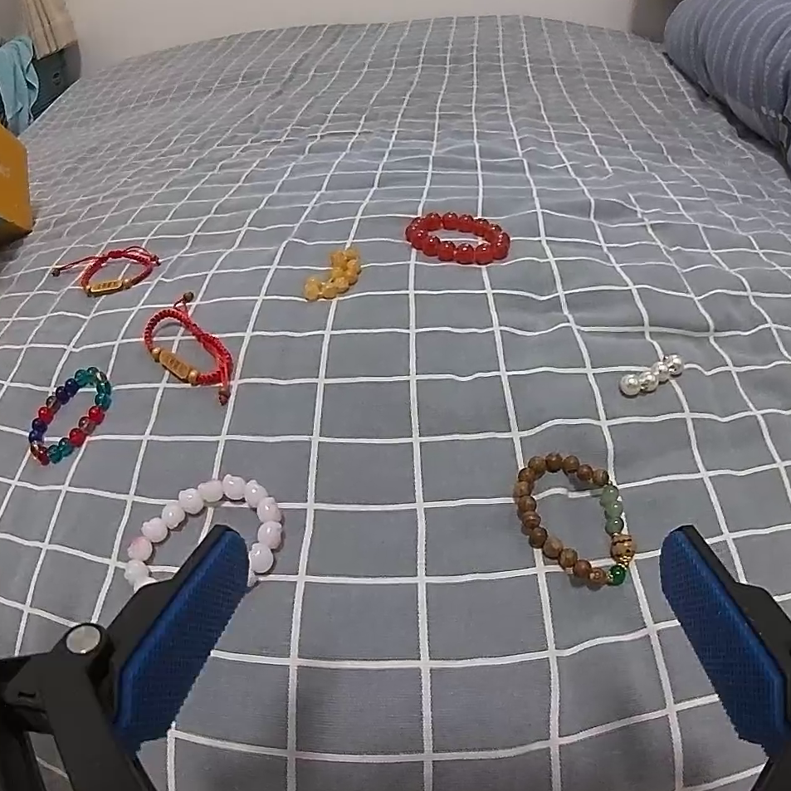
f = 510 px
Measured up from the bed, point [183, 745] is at 0 inches.
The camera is 8 inches above the bed.
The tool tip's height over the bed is 3 inches.
